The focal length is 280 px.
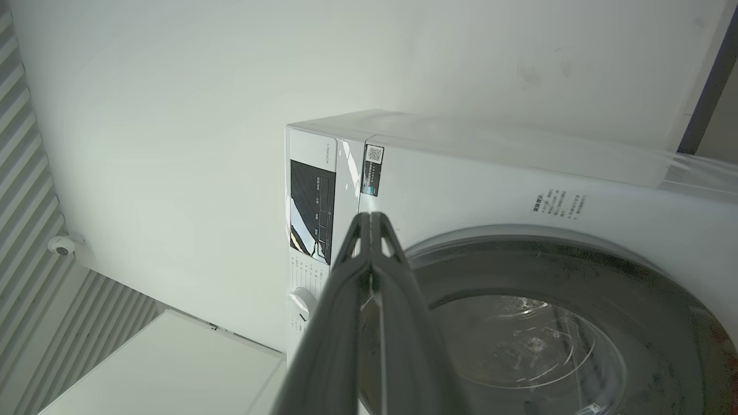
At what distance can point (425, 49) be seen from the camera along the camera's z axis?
824mm

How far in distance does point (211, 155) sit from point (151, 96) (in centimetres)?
34.9

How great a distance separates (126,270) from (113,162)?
686 mm

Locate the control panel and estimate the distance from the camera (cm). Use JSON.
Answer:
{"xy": [311, 202], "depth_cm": 43.2}

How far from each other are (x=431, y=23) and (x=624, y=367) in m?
0.866

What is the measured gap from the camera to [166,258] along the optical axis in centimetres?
145.2

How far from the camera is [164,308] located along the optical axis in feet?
5.762

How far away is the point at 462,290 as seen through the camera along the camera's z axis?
364mm

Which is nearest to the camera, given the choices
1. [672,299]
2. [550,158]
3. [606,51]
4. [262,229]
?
[672,299]

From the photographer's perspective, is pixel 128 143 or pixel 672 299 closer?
pixel 672 299

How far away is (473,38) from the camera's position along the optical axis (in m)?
0.787

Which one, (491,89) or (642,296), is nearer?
(642,296)

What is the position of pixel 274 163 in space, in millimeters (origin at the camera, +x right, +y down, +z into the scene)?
(-342, -152, 1065)

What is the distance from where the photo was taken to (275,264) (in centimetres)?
122.0

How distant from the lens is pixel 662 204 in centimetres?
27.9

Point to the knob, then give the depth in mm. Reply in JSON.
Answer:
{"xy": [303, 301], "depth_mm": 486}

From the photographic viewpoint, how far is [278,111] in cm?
99.7

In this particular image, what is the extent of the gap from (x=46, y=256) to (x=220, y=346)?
44.49 inches

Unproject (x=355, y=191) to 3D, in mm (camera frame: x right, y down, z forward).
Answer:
(-15, -17, 390)
